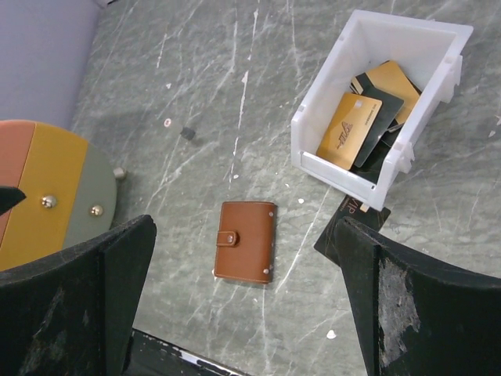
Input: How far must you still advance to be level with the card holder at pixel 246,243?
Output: 0.117 meters in the pointing direction.
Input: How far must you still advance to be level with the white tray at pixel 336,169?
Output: 0.147 meters in the pointing direction.
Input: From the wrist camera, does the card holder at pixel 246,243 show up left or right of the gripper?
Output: Left, that's it.
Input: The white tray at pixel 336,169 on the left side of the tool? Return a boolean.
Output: false
